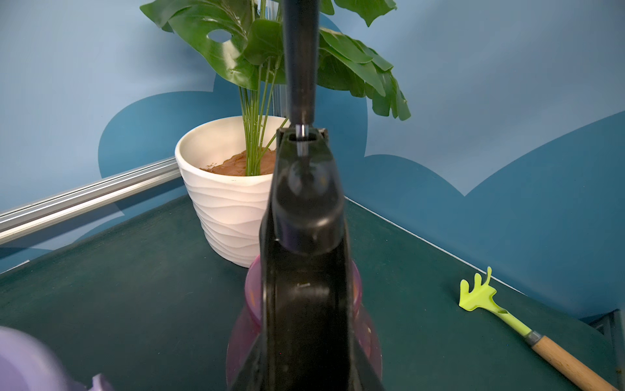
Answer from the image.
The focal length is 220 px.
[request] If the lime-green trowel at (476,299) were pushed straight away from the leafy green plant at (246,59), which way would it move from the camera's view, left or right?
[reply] right
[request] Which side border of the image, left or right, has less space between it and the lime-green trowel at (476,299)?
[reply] right
